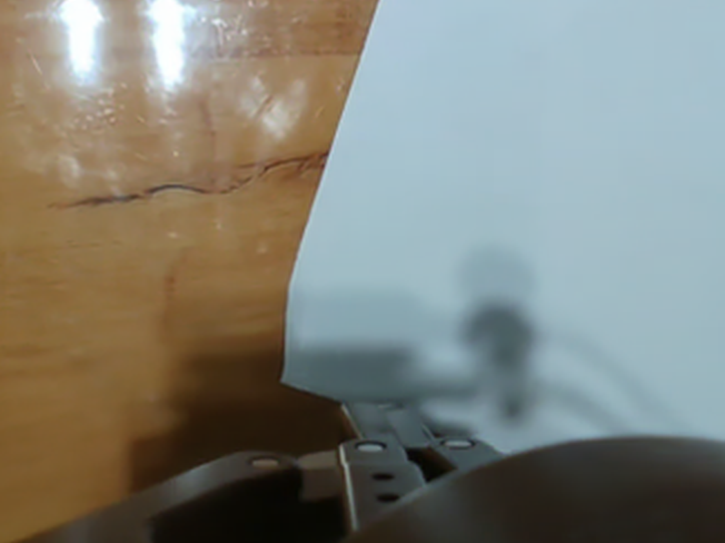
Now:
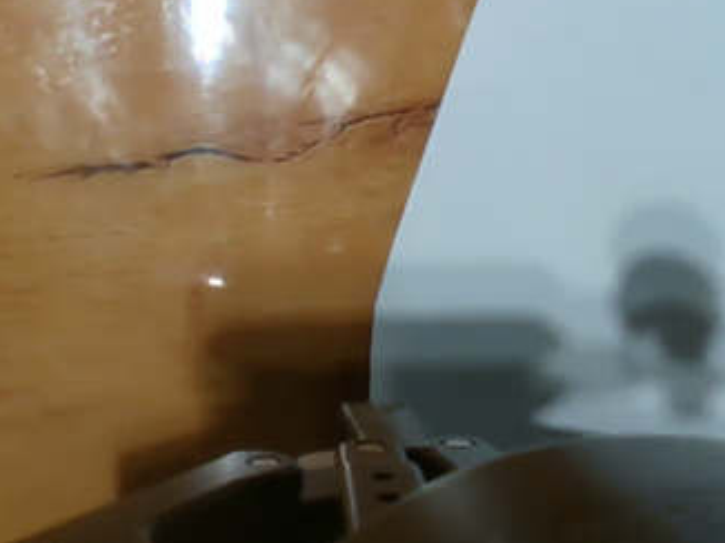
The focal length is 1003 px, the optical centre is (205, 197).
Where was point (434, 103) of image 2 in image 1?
[325, 153]
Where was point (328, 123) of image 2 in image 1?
[255, 167]
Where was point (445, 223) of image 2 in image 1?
[334, 231]
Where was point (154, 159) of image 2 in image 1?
[141, 192]
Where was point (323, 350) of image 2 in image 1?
[256, 317]
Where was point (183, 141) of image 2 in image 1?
[160, 180]
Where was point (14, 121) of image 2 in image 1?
[47, 168]
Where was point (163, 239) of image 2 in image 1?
[148, 245]
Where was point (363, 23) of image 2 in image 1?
[278, 100]
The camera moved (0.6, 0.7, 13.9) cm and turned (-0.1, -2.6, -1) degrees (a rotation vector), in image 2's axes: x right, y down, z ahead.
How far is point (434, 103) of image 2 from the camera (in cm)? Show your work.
Match in image 1: (325, 153)
Lens distortion: small
Corrected for the turn = (325, 153) rotated by (0.1, 2.6, 1) degrees = (372, 153)
Shift in x = 372 - 434 = -62 px
Pixels from centre = 372 - 205 = 167 px
Depth = (focal length * move right - pixels from centre * move ahead) / shift = (1003 * 0.6 - 167 * 13.9) / (-62) = (601.8 - 2321.3) / (-62) = -1719.5 / (-62) = 27.7 cm
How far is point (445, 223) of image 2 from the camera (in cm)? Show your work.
Match in image 1: (334, 231)
Lens distortion: small
Corrected for the turn = (334, 231) rotated by (0.1, 2.6, 1) degrees = (380, 232)
Shift in x = 380 - 445 = -65 px
Pixels from centre = 380 - 205 = 175 px
Depth = (focal length * move right - pixels from centre * move ahead) / shift = (1003 * 0.6 - 175 * 13.9) / (-65) = (601.8 - 2432.5) / (-65) = -1830.7 / (-65) = 28.2 cm
